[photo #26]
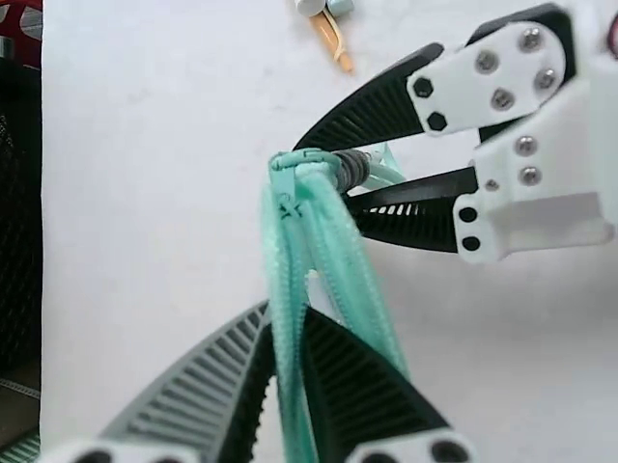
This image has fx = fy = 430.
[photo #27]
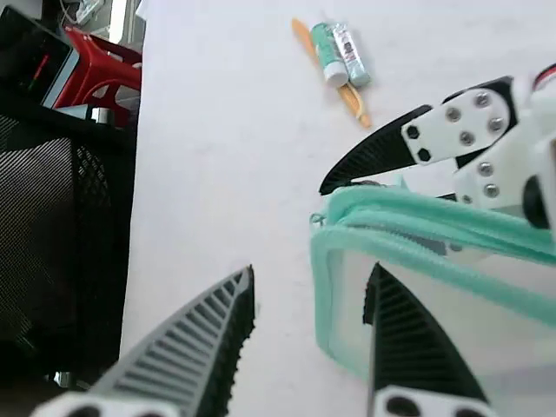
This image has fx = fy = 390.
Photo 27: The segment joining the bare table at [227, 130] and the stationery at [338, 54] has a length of 151 millimetres.
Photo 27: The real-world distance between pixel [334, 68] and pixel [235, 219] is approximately 183 millimetres.
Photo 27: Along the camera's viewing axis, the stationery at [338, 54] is 356 millimetres out.
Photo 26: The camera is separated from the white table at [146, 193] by 389 millimetres.
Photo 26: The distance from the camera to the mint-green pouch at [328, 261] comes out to 125 millimetres.
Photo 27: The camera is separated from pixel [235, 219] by 426 millimetres.
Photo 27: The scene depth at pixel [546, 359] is 266 millimetres.
